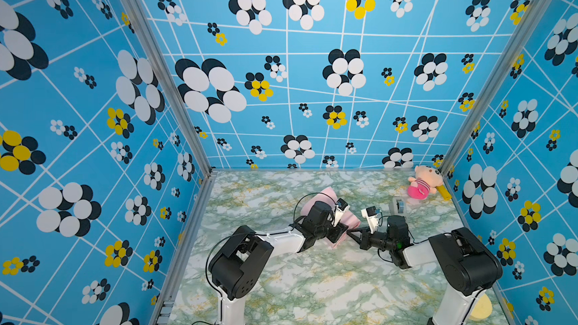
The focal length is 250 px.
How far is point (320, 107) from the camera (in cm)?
102.0
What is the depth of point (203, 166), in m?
1.221
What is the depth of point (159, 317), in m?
0.828
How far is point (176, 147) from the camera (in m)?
1.004
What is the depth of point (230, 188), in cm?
115.9
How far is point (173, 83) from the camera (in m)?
0.918
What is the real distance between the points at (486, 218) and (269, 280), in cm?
87.8
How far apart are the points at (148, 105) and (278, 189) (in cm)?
58.4
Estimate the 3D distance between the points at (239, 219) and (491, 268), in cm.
86.5
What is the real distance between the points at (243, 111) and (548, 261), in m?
1.152
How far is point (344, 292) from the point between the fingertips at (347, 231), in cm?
21.5
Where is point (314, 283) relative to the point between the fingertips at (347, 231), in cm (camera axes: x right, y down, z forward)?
-12.5, 17.6, -6.2
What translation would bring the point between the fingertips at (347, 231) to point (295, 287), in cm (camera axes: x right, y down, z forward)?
-19.4, 18.8, -6.8
